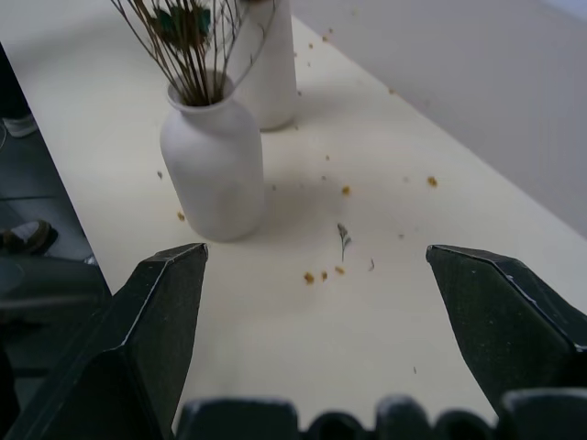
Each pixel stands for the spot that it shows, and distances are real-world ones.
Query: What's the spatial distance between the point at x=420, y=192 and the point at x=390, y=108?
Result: approx 13.6 cm
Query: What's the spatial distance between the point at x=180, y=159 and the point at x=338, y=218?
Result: approx 16.4 cm
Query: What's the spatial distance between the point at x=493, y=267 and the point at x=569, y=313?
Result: approx 1.5 cm
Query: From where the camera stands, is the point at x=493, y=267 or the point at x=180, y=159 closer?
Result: Closer: the point at x=493, y=267
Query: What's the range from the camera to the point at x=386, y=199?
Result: Close to 37.0 cm.
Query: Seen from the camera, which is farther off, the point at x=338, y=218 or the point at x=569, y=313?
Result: I'd go with the point at x=338, y=218.
